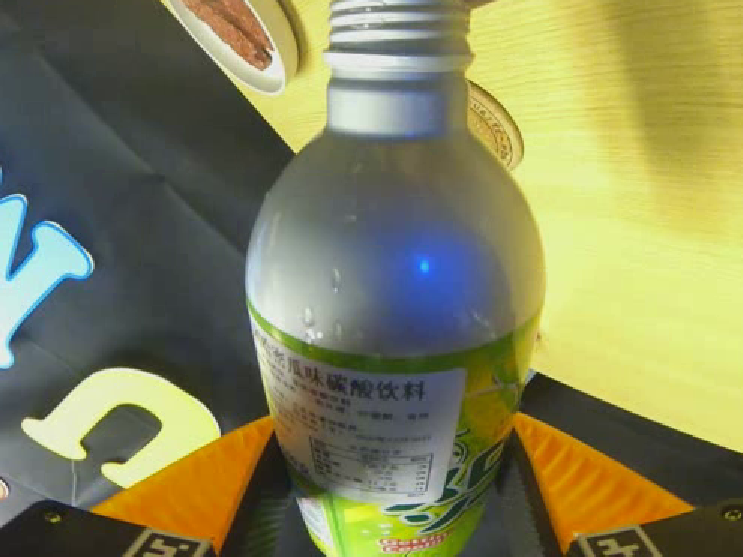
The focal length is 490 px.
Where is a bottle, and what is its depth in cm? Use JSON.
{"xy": [398, 281], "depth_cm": 7.7}
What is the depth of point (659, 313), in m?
0.374
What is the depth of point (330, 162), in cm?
8.5
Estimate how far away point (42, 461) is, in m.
0.602
